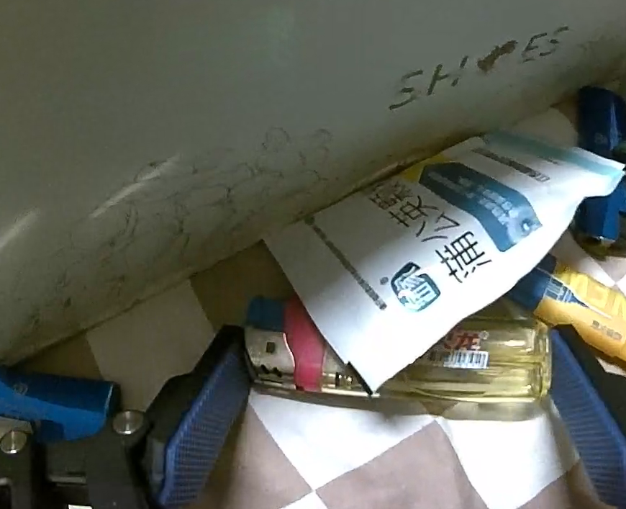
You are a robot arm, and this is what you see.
The surface at x=604, y=487 and the surface at x=337, y=79 sit about 3.8 inches from each other.
The surface at x=484, y=340 and the surface at x=486, y=220 sit about 1.2 inches from each other.
The surface at x=285, y=132 and the surface at x=84, y=321 sit about 3.4 inches from each other.
The surface at x=486, y=220 lies at roughly 4.0 inches from the camera.
The camera is separated from the surface at x=484, y=340 by 4.0 inches.
Seen from the camera, the surface at x=84, y=321 lies at a depth of 4.9 inches.
The range from the camera to the surface at x=537, y=142 is 5.0 inches.
